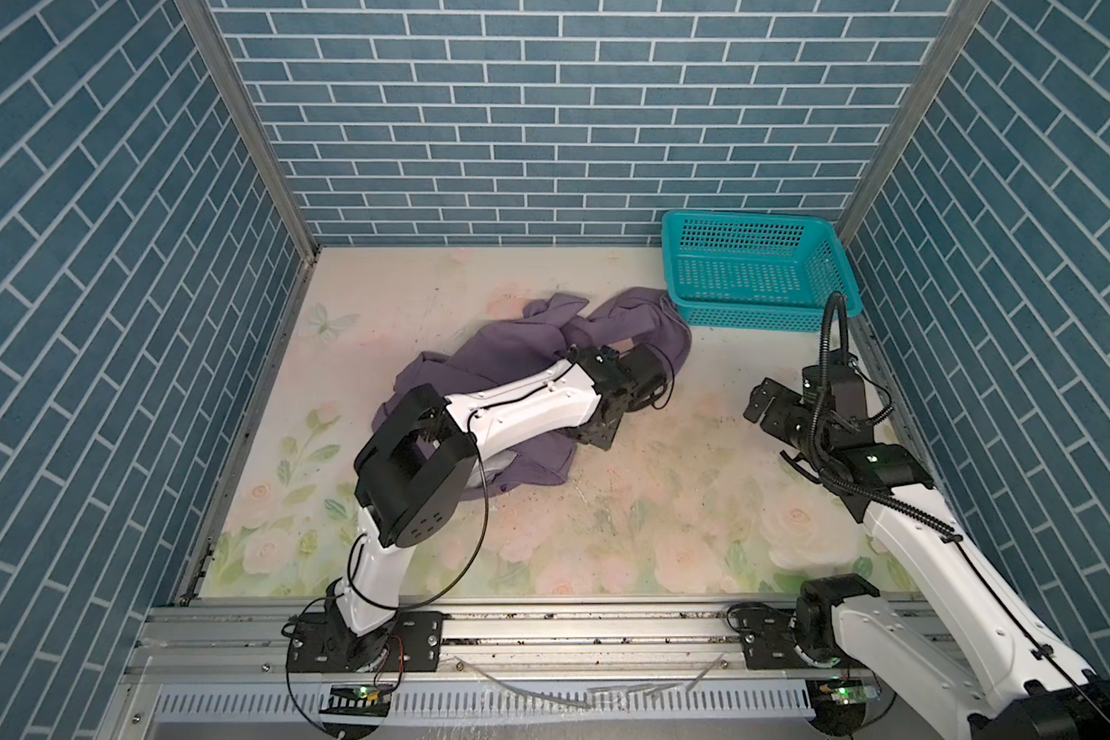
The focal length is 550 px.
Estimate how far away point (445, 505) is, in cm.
50.7
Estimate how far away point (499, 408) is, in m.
0.541
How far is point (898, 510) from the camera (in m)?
0.526
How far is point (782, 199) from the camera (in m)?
1.176
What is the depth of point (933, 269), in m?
0.959
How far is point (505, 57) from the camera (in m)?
0.932
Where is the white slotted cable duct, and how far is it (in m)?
(172, 703), 0.713 m
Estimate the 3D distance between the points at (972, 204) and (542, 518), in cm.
84.1
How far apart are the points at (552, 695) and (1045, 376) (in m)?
0.781
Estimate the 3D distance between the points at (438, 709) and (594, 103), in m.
0.948
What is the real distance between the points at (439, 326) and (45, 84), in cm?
66.2
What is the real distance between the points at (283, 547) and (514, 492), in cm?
35.5
